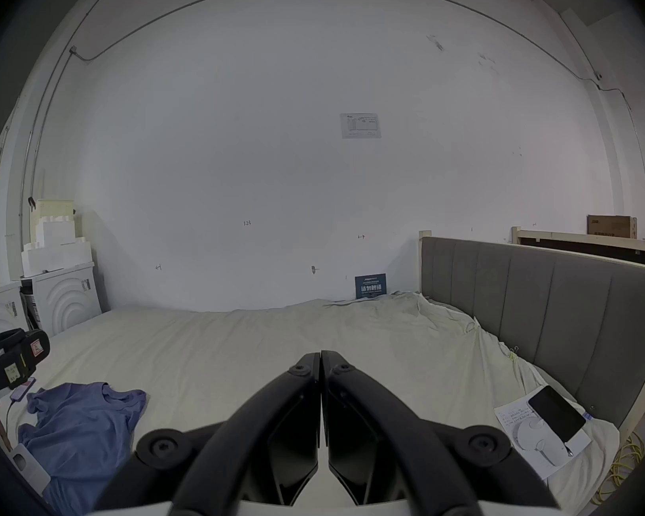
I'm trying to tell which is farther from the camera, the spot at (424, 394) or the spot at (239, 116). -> The spot at (239, 116).
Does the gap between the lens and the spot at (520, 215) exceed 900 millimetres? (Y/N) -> Y.
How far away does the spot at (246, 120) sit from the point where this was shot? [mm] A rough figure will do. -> 1096 millimetres.
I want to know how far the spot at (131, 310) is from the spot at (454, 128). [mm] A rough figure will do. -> 2411 millimetres.
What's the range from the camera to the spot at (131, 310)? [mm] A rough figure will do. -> 1087 millimetres.
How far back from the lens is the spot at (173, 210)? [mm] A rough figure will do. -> 1145 millimetres.
